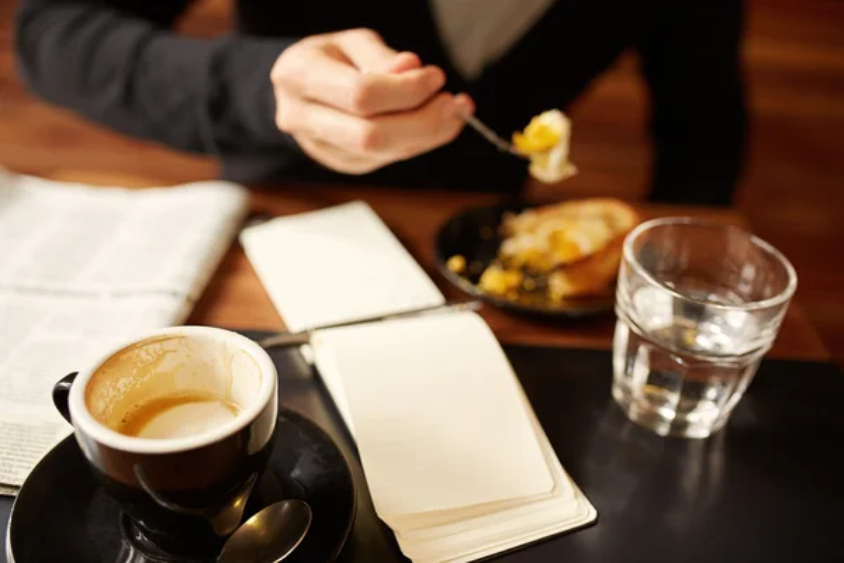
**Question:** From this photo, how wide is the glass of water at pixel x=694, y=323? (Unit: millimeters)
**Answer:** About 79 mm

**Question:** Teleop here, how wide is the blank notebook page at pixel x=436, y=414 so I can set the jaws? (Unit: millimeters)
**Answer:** About 87 mm

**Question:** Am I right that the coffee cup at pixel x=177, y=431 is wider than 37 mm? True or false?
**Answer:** True

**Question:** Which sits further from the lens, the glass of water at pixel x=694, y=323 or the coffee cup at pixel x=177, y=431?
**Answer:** The glass of water

